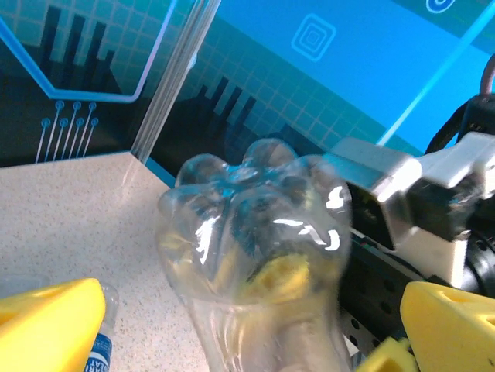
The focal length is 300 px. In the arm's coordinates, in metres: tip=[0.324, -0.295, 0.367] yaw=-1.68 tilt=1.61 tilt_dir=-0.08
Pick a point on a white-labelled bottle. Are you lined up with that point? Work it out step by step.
White-labelled bottle: at (98, 360)
Where the gripper would land, going straight down: below the image
Error right in the image ~ -0.028 m
Error up in the image ~ 0.142 m
Image right, in the arm's axes = (cos(yaw), sin(yaw)) = (cos(-1.68), sin(-1.68)) = (-0.109, -0.994)
Image up, in the arm's axes = (-sin(yaw), cos(yaw)) = (0.994, -0.109)
Move = error right * image right + error up * image up = -0.028 * (-0.109, -0.994) + 0.142 * (0.994, -0.109) = (0.144, 0.012) m
Target = tip + move = (0.324, -0.295) + (0.144, 0.012) = (0.468, -0.283) m
Length of the move = sqrt(0.144**2 + 0.012**2) = 0.144 m
Lined up (within 0.02 m)? 0.144 >= 0.02, so no
